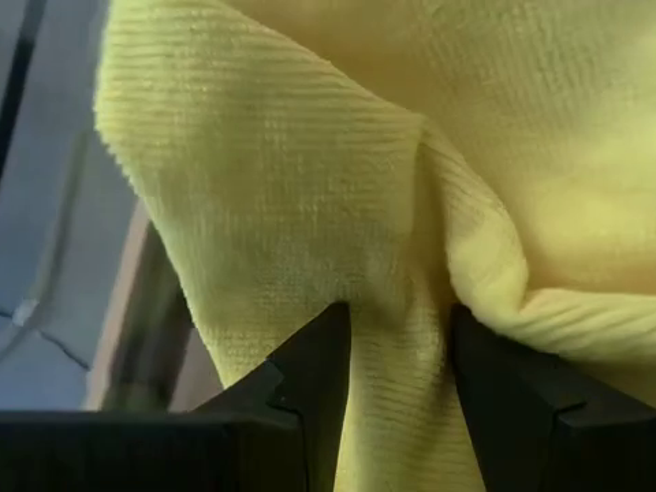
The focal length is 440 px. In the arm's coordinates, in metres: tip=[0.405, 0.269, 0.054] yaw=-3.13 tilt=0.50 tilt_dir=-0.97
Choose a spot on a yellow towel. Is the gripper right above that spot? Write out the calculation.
Yellow towel: at (399, 156)
Going straight down, the gripper lands at: (406, 328)
Offset right in the image ≈ 0.002 m
Offset up in the image ≈ 0.038 m
Image right, in the arm's axes = (cos(yaw), sin(yaw)) = (cos(-3.13), sin(-3.13)) = (-1.000, -0.012)
Image up, in the arm's axes = (-sin(yaw), cos(yaw)) = (0.012, -1.000)
Move = offset right · image right + offset up · image up = 0.002 · (-1.000, -0.012) + 0.038 · (0.012, -1.000) = (-0.002, -0.038) m
Target = tip + move = (0.405, 0.269) + (-0.002, -0.038) = (0.403, 0.231) m
Length of the move = √((-0.002)² + (-0.038)²) = 0.038 m
Lined up (within 0.02 m)? 0.038 ≥ 0.02, so no
